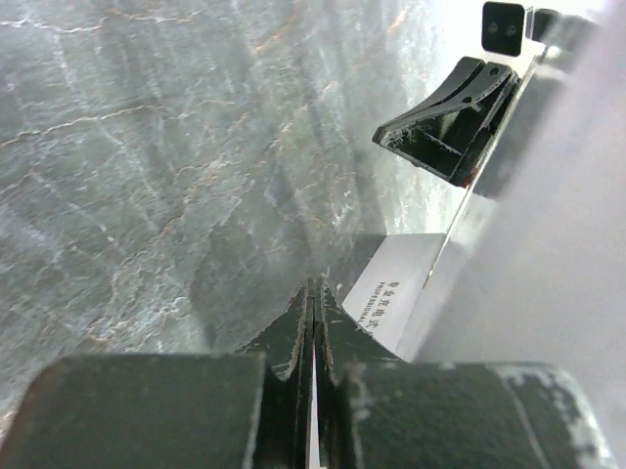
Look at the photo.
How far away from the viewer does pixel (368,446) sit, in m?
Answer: 0.030 meters.
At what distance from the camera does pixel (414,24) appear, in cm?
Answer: 47.3 centimeters.
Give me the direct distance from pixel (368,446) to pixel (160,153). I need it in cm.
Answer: 15.9 centimeters.
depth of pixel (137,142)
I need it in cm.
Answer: 15.4 centimeters.
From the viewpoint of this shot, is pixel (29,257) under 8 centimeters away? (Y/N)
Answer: N.
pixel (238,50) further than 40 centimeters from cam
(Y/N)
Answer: N.
